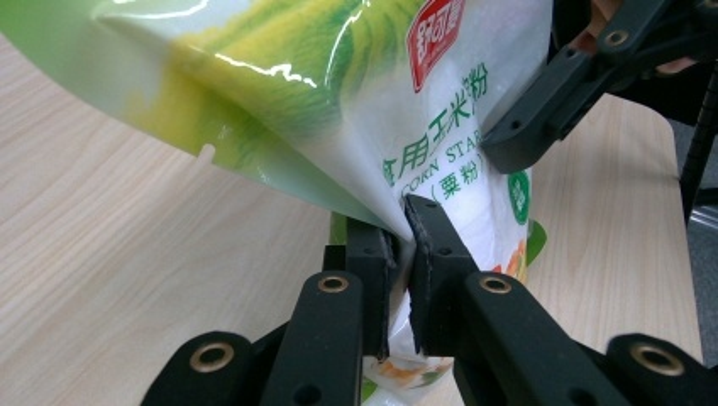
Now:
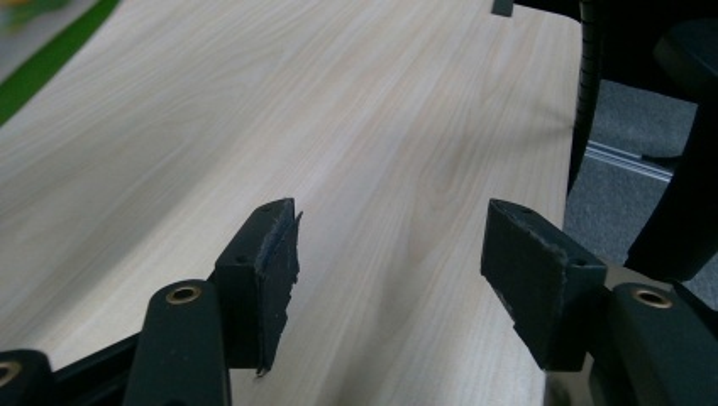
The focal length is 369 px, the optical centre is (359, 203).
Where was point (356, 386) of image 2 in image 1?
out of view
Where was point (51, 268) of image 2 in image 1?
out of view
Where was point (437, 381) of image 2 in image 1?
out of view
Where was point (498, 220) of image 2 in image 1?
on the gripper
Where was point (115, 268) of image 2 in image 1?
out of view
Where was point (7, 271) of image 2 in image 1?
out of view
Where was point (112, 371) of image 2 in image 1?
on the gripper
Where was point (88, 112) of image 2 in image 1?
[24, 304]
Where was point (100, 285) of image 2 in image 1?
out of view
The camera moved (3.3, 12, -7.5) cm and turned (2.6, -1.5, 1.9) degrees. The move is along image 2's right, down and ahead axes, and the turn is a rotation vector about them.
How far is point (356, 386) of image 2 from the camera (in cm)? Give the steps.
Same point in image 1: out of view, so can't triangulate
Estimated depth ≈ 14.8 cm
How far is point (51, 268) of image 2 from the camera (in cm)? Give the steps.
Same point in image 1: out of view, so can't triangulate
Estimated depth ≈ 17.3 cm
